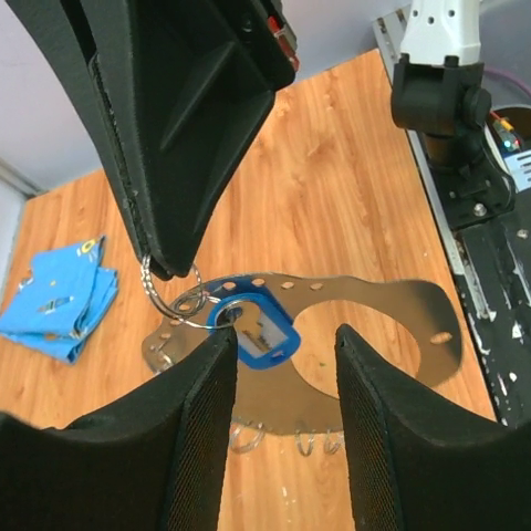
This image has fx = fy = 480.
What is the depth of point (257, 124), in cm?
16.5
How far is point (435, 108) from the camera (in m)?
0.449
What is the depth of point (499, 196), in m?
0.514
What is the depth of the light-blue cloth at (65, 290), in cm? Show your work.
Actual span ≈ 18.7 cm
Edge pixels: (33, 348), (95, 239)
Apparent span = √((95 − 33)² + (348 − 239)²) = 125 px
Depth = focal length × actual span / apparent span = 480 × 18.7 / 125 = 71.8 cm
